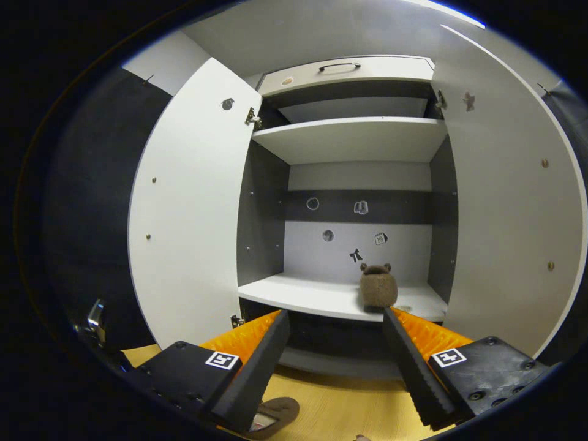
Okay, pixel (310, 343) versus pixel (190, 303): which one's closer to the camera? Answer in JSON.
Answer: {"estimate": "pixel (190, 303)"}
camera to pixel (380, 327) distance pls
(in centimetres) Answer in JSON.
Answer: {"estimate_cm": 51.8}
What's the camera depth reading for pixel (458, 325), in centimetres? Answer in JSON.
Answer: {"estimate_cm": 17.5}
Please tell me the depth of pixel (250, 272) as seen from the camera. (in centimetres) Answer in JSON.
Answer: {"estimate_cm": 51.5}
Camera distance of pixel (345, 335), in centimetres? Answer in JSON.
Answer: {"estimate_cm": 49.1}
